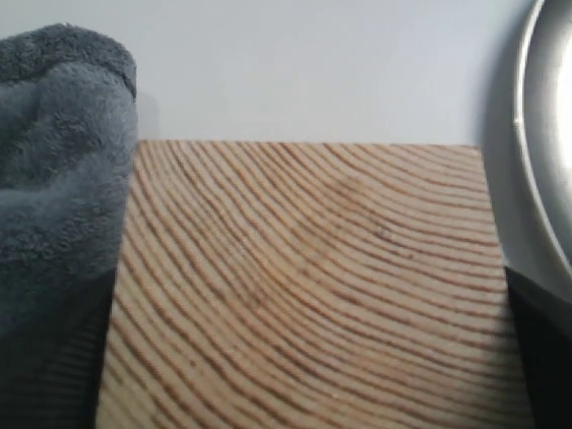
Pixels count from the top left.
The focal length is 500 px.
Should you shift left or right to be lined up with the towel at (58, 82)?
left
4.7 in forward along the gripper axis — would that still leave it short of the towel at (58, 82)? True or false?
False
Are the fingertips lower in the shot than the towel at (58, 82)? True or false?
True
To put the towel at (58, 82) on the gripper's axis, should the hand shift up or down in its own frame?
Up
